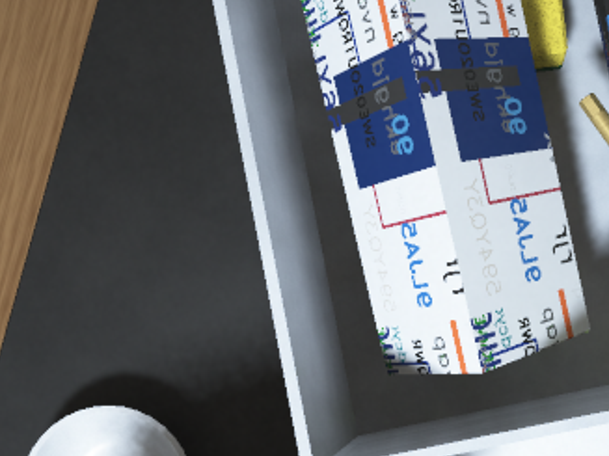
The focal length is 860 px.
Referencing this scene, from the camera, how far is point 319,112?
0.473m

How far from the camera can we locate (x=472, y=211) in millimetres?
355

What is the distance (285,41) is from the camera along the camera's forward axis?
1.581 feet

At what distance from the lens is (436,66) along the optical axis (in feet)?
1.169

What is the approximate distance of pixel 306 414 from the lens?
34.2cm

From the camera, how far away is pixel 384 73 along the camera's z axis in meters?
0.366

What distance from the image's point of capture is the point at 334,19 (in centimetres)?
38.9

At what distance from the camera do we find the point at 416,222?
0.365 m

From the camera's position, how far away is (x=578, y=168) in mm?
441
